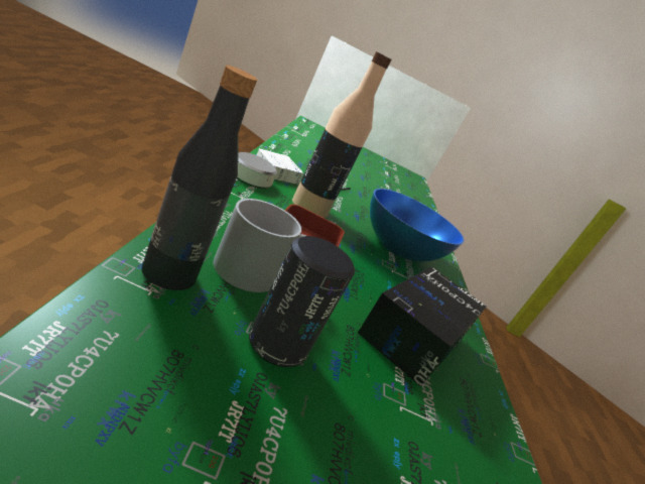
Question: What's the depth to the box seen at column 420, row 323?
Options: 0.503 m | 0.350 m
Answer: 0.503 m

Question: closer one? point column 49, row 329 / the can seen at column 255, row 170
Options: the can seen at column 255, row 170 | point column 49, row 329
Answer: point column 49, row 329

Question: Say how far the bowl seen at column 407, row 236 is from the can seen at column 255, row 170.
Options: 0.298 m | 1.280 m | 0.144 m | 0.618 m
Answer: 0.298 m

